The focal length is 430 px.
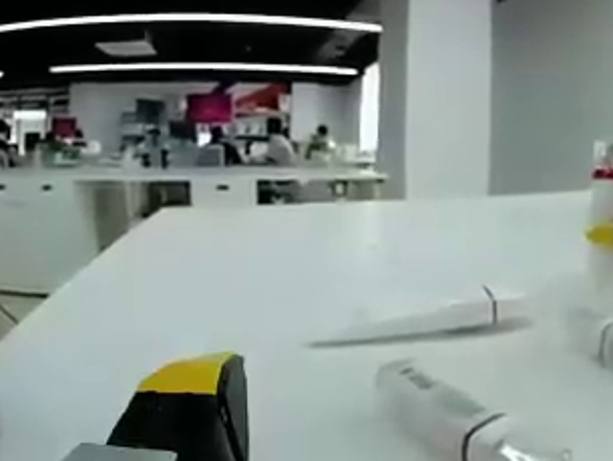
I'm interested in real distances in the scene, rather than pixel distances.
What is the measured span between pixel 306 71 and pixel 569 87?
3.325 meters

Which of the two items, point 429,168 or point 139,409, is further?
point 429,168

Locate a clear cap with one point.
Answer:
[471,431]

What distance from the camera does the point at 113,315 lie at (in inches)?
15.53

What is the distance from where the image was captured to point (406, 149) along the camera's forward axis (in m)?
3.048

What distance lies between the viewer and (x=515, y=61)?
3165 millimetres

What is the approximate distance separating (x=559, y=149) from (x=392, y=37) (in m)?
1.622

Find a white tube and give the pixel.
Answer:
[425, 323]

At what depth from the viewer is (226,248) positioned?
2.220 feet

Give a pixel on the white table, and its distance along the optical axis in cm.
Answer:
[254,300], 44.5 cm

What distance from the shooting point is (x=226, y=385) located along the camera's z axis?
0.336ft

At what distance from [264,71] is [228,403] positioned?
5599 millimetres

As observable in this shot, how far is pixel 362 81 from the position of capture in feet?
16.117

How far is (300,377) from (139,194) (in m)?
3.228

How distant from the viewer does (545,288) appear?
40.4cm

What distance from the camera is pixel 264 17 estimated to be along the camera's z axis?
4321 millimetres

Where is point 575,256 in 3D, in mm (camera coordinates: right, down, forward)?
(369, 48, 508)

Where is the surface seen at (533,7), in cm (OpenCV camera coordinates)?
(181.1, -187.3, 281.7)

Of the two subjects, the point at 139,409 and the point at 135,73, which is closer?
the point at 139,409

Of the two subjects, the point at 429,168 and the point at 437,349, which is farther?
the point at 429,168
